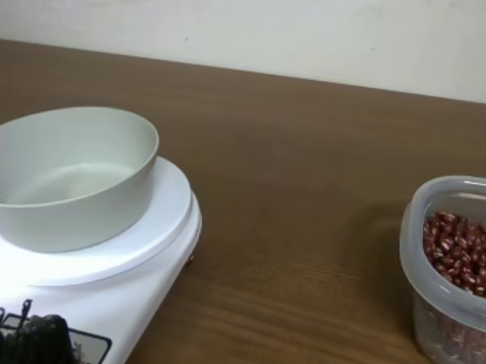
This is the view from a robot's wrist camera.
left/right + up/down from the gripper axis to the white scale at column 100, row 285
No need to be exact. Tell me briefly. It's 5 in to the left and 4 in down.
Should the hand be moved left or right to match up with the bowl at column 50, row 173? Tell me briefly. Should be left.
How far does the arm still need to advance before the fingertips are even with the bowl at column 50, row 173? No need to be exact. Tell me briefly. About 9 in along the axis.
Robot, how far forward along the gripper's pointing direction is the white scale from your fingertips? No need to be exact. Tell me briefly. Estimated 6 in.
